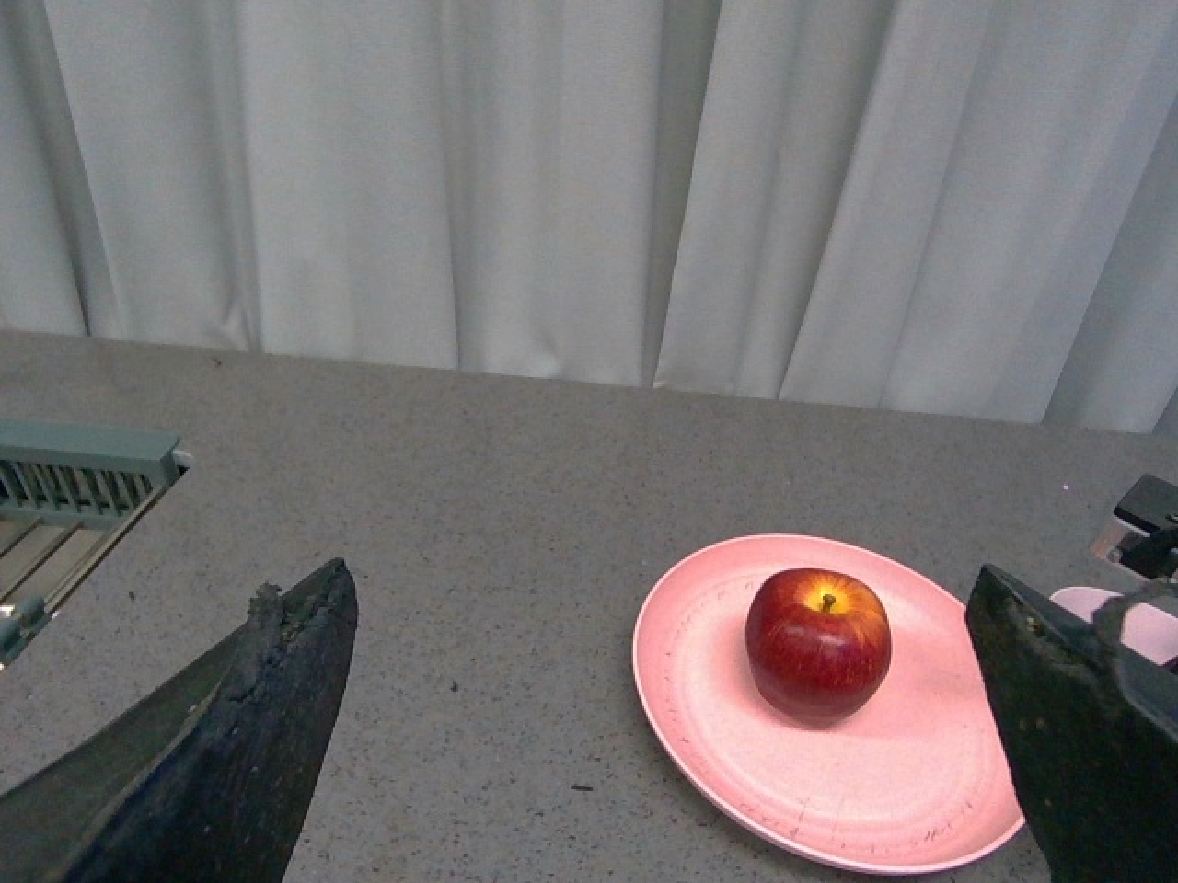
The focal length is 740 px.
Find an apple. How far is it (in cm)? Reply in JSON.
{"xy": [816, 626], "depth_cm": 38.2}
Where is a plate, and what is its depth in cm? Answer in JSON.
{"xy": [902, 790], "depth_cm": 37.9}
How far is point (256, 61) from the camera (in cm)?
61.3
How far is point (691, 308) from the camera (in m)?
0.69
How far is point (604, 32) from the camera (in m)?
0.58
